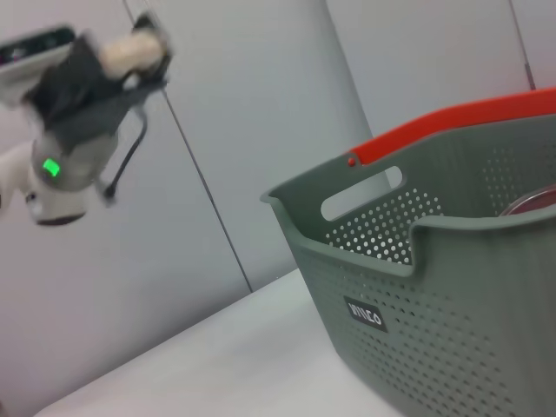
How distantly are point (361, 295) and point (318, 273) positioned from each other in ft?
0.25

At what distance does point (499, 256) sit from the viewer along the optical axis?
0.25 metres

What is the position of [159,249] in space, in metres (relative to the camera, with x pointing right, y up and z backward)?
(-0.191, -0.061, -0.811)

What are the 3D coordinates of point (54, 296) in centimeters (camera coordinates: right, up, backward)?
(-32.8, -12.4, -76.0)

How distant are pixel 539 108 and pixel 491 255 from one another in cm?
30.6

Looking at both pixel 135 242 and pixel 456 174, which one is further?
pixel 135 242

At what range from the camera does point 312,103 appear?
34.76 inches

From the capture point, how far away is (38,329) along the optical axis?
754 mm

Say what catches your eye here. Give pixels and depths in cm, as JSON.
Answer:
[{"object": "bin", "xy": [452, 296], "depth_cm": 29.5}]

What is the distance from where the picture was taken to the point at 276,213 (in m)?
0.48

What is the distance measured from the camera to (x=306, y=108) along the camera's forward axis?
34.65 inches

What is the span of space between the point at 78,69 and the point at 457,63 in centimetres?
43.0

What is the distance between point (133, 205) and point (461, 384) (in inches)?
22.92

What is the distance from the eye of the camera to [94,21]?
0.75 metres

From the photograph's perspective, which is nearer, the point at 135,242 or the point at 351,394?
the point at 351,394

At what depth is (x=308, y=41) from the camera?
2.848ft

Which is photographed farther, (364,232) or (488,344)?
(364,232)

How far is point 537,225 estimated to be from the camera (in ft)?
0.77
